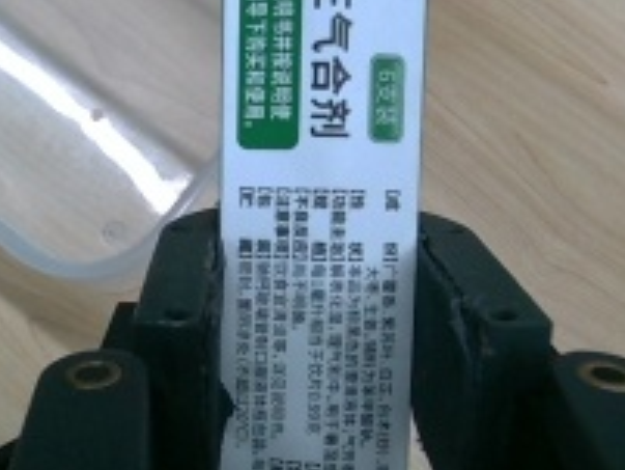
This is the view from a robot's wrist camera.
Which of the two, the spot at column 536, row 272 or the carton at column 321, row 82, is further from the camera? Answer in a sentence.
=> It would be the spot at column 536, row 272.
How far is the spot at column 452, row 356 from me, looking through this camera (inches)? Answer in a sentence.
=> It's about 3.3 inches away.
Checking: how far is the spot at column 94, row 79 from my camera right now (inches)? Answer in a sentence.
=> It's 13.0 inches away.
